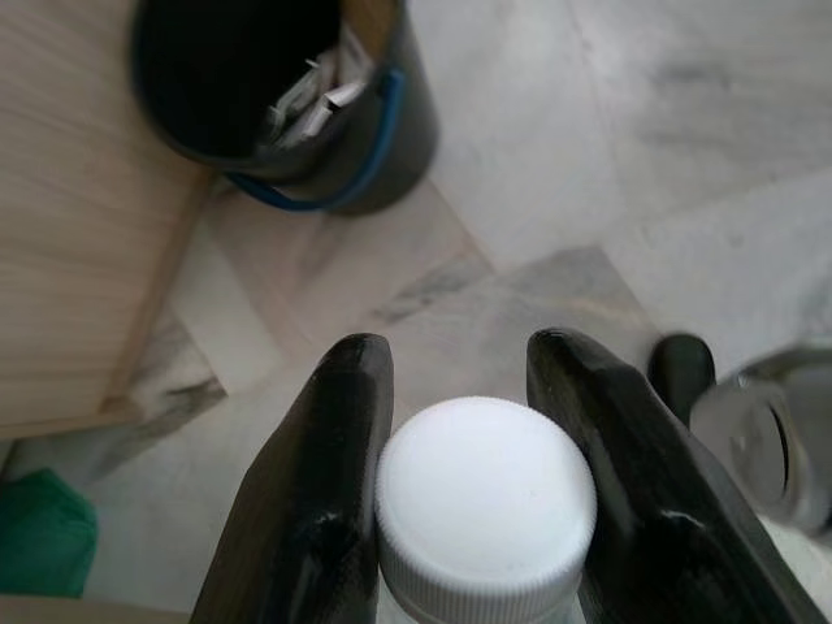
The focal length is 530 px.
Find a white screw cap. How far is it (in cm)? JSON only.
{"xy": [484, 499], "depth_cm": 6.3}
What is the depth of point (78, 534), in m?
0.841
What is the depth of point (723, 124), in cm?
62.3
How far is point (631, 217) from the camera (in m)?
0.636
